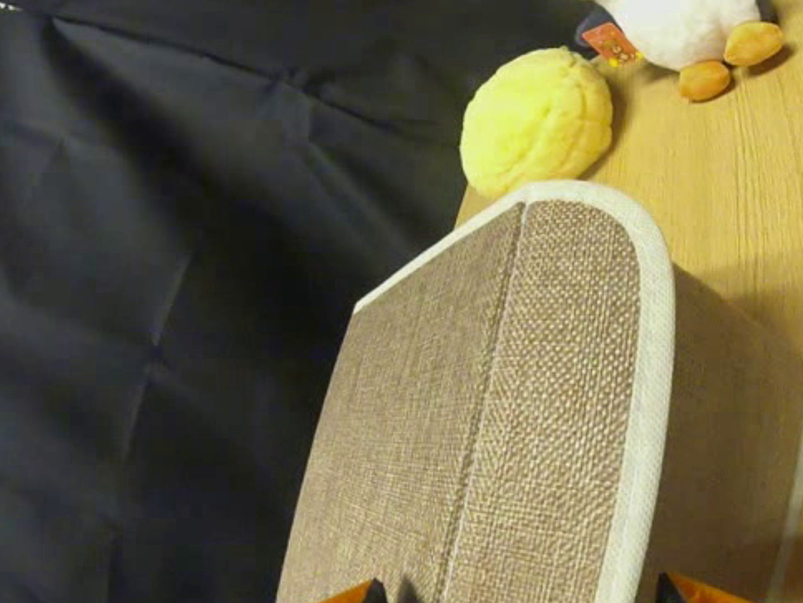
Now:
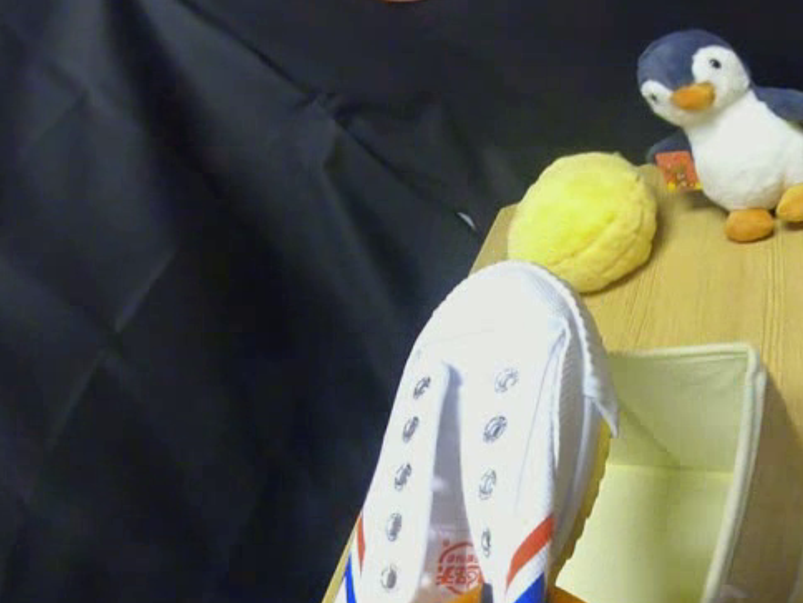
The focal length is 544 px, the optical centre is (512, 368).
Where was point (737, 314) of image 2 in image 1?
[707, 178]
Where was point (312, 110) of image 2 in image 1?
[281, 90]
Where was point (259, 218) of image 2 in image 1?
[265, 203]
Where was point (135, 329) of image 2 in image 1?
[173, 336]
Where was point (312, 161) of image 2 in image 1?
[297, 137]
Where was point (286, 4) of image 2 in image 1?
[213, 5]
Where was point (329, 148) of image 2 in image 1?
[309, 121]
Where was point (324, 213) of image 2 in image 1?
[325, 182]
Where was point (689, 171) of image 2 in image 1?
[622, 42]
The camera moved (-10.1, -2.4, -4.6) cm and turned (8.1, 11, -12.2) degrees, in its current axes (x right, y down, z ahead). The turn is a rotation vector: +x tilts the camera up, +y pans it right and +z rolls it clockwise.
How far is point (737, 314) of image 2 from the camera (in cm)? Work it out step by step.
Same point in image 1: (707, 178)
Lens distortion: too large to triangulate
Depth ≈ 45.2 cm
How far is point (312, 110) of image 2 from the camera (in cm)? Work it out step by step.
Same point in image 1: (281, 90)
Lens distortion: too large to triangulate
Depth ≈ 94.3 cm
